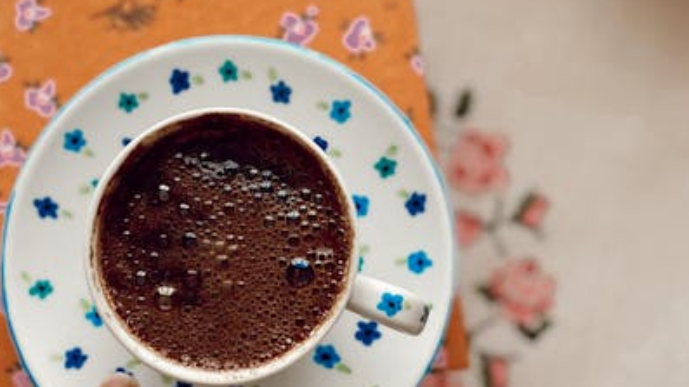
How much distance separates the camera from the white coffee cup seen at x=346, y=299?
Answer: 20.5 inches.
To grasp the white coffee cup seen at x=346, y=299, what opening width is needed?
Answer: 2.5 inches.
